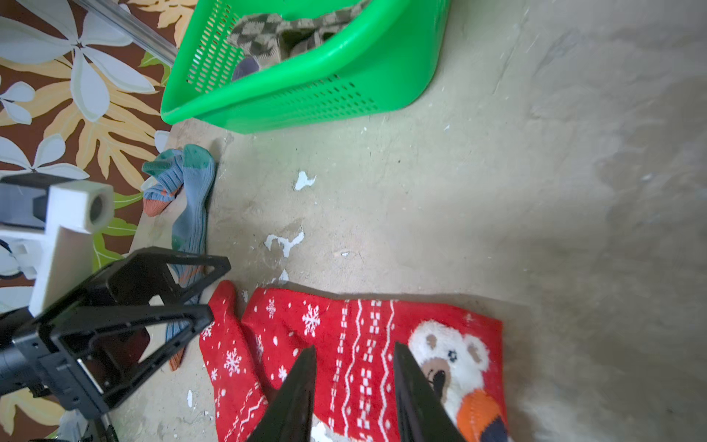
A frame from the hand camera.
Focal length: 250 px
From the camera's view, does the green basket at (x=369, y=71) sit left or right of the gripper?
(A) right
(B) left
(A) right
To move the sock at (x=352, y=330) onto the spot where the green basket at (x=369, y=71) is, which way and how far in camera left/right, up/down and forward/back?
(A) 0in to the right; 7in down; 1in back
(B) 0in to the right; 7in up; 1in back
(B) 0in to the right; 7in up; 1in back
